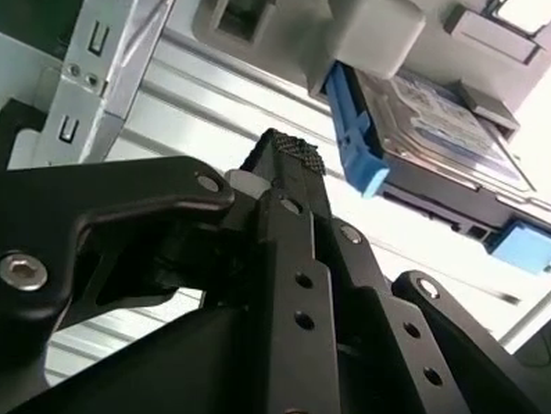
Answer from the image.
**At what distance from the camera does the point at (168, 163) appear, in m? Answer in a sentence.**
The camera sees the point at (168, 163) at a depth of 0.112 metres.

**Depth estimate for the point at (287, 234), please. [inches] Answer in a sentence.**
The point at (287, 234) lies at roughly 4.3 inches from the camera.

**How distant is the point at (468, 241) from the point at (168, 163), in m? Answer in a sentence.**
Measured point to point, the point at (168, 163) and the point at (468, 241) are 0.376 metres apart.

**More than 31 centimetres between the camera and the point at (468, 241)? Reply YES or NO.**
YES

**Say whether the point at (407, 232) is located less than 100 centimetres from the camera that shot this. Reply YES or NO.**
YES

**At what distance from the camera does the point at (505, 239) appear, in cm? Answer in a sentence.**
In this image, the depth of the point at (505, 239) is roughly 24.1 centimetres.

